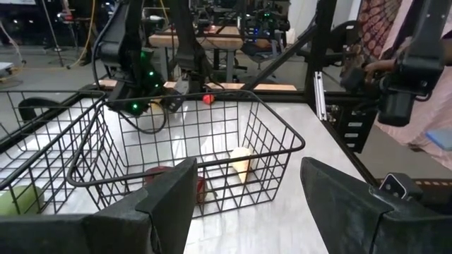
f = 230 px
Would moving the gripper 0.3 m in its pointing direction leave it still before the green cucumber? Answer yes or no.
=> No.
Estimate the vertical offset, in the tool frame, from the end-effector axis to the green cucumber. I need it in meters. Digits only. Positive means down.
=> 0.137
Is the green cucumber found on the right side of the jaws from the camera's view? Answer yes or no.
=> No.
